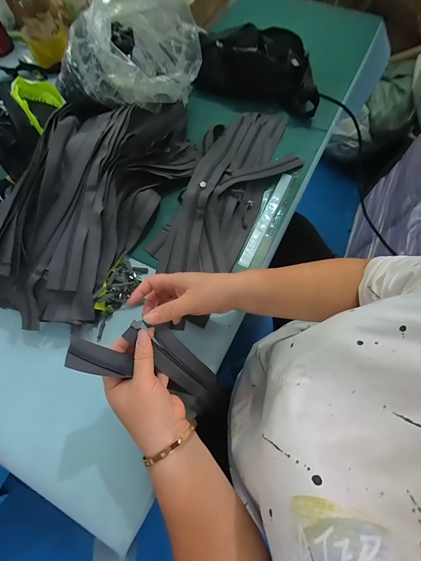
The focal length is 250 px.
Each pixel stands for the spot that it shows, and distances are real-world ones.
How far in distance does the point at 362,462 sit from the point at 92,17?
60.2 centimetres

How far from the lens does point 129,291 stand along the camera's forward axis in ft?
1.32

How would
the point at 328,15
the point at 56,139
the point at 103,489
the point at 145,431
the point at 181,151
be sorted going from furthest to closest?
the point at 328,15 > the point at 181,151 > the point at 56,139 > the point at 103,489 > the point at 145,431

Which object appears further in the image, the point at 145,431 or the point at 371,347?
the point at 145,431

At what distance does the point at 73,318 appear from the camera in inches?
14.31

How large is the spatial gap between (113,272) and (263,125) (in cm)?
42.3

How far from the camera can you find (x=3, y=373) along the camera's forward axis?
1.183ft

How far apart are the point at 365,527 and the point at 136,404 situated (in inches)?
7.88

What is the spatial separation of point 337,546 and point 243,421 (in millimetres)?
236

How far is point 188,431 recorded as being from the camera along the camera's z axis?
26.4cm

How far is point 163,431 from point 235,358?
0.78 m

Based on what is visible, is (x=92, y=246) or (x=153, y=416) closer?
(x=153, y=416)

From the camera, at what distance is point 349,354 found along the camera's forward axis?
0.23 metres

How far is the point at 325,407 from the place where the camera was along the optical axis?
0.22 metres

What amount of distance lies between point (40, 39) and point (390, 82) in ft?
4.44

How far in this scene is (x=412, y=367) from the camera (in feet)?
0.62

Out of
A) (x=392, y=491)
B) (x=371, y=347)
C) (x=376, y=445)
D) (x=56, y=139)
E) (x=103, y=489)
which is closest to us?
(x=392, y=491)

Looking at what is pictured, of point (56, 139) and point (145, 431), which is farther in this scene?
point (56, 139)

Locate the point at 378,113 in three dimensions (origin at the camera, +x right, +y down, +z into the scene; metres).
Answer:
(0.762, -0.760, 1.141)

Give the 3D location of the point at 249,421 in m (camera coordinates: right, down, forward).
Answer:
(0.057, 0.204, 0.365)

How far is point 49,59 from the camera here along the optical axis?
598mm

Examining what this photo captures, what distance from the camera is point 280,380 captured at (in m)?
0.28

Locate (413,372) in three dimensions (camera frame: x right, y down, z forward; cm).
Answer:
(15.2, 6.9, 18.8)
